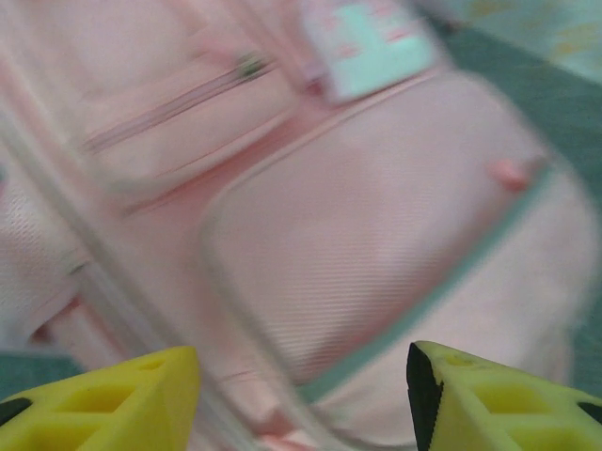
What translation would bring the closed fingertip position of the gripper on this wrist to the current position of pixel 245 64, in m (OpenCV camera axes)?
(-0.031, -0.129, 0.121)

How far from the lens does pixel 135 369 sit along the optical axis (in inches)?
3.08

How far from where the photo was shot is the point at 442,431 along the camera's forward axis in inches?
2.77

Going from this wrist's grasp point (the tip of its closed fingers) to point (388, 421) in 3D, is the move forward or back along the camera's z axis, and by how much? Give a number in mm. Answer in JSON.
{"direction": "forward", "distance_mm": 65}

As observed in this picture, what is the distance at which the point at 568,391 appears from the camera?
0.216 ft

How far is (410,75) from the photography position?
25.8 cm

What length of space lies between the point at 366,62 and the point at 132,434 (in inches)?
9.84

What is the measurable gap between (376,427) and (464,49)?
46.2 centimetres

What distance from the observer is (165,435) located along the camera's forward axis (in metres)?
0.07

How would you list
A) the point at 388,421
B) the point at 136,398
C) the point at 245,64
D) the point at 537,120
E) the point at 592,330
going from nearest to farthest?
1. the point at 136,398
2. the point at 388,421
3. the point at 245,64
4. the point at 592,330
5. the point at 537,120

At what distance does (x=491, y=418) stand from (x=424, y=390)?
0.072 feet

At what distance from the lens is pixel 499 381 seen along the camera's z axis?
0.07 m

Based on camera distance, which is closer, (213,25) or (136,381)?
(136,381)

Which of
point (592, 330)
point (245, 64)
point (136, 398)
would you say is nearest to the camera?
point (136, 398)

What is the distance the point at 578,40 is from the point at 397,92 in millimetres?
421

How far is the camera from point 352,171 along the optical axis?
207 millimetres

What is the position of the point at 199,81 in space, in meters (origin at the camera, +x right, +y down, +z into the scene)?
(-0.055, -0.083, 0.209)

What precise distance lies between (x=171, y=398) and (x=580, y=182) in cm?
53.1

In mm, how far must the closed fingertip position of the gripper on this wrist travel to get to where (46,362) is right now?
187

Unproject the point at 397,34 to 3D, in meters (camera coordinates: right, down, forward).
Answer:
(0.074, -0.142, 0.270)

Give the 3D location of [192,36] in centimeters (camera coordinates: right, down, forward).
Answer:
(-6.1, -11.1, 21.4)

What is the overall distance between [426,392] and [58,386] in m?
0.07

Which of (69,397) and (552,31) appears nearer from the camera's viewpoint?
(69,397)

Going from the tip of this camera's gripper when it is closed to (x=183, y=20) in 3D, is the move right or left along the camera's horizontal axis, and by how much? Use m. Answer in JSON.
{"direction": "left", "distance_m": 0.067}

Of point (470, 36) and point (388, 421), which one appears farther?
point (470, 36)

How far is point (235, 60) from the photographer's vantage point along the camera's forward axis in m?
0.21

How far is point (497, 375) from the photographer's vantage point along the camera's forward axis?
7.1 cm
